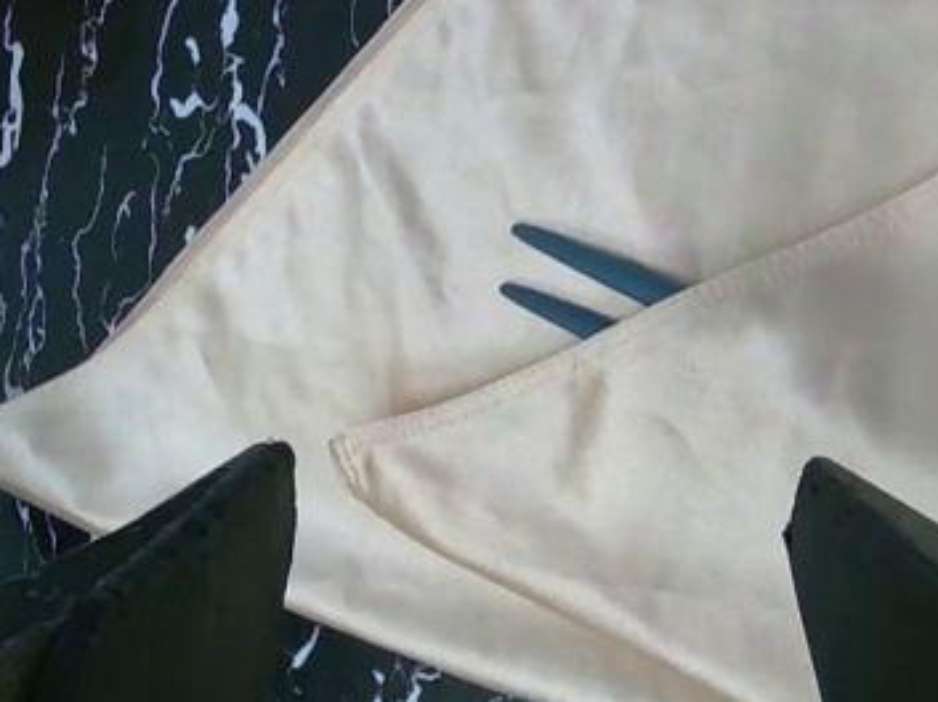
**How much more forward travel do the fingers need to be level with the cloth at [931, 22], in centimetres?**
13.8

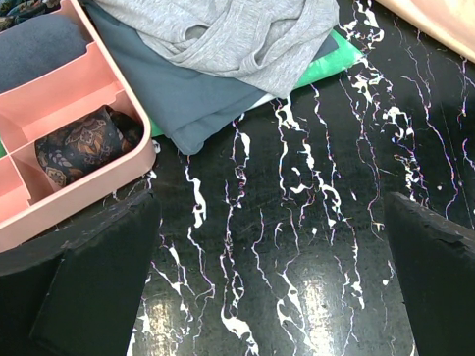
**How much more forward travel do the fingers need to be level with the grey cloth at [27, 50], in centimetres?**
21.0

